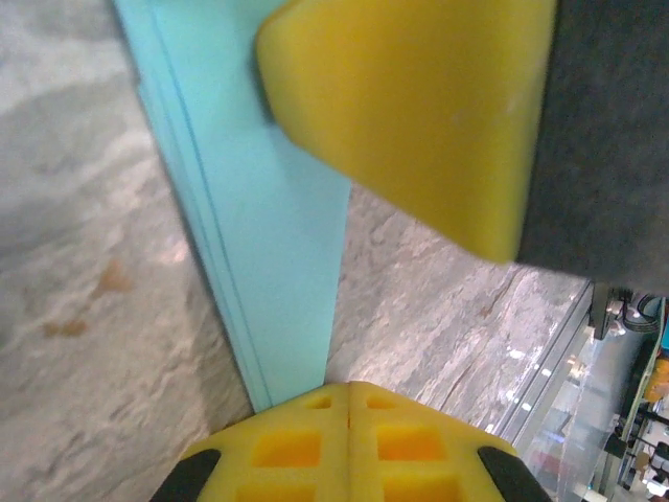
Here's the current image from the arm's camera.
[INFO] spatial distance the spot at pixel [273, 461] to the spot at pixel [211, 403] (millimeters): 15
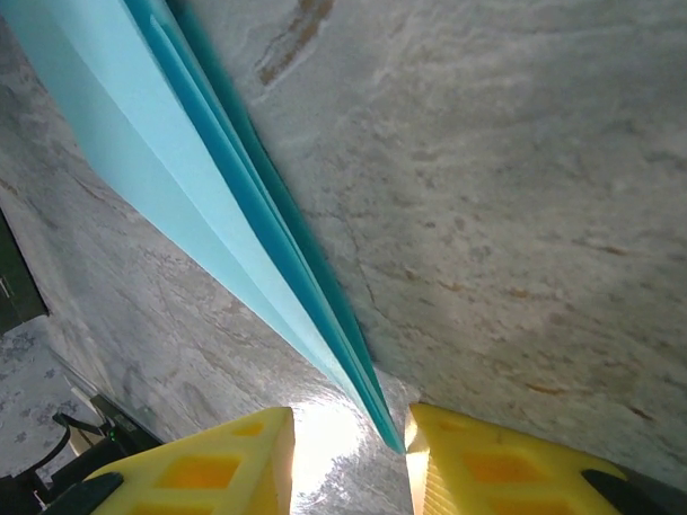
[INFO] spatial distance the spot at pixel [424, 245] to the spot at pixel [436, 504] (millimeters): 41
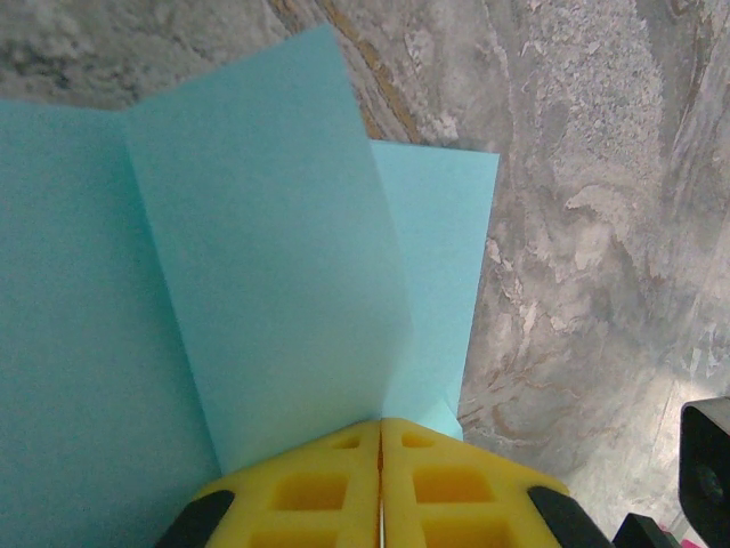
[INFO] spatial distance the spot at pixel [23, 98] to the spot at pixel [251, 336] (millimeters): 38
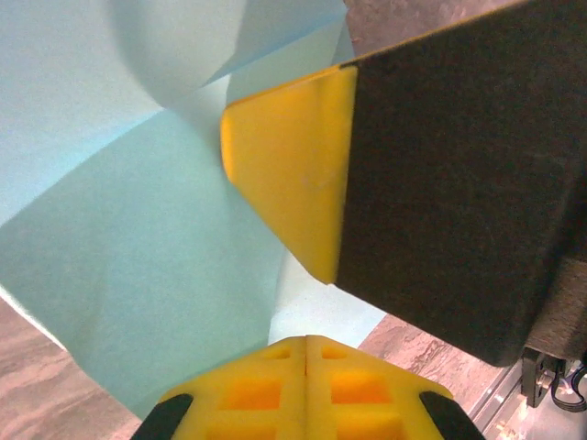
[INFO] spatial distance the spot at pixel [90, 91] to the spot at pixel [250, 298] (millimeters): 62
